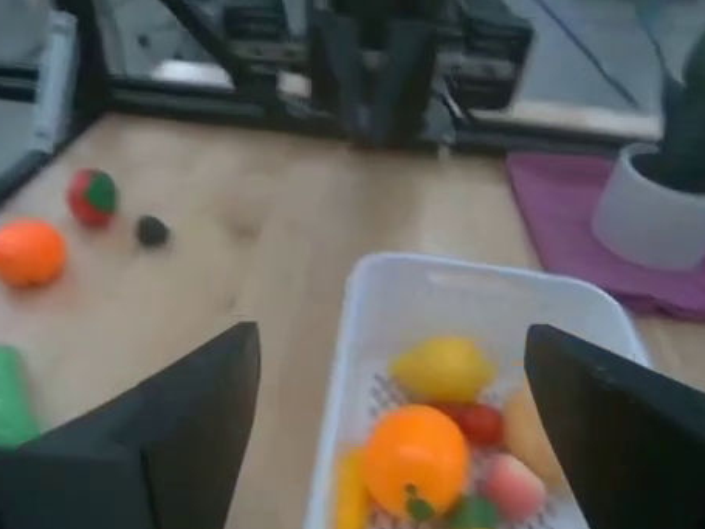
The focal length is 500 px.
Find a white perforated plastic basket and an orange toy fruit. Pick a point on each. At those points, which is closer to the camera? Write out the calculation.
White perforated plastic basket: pixel (419, 297), depth ~ 30.7 cm
Orange toy fruit: pixel (416, 466), depth ~ 24.1 cm
Compare the depths: 24.1 < 30.7
Answer: orange toy fruit
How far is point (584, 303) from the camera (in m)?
0.292
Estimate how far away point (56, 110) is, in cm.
53.4
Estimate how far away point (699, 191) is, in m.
0.421
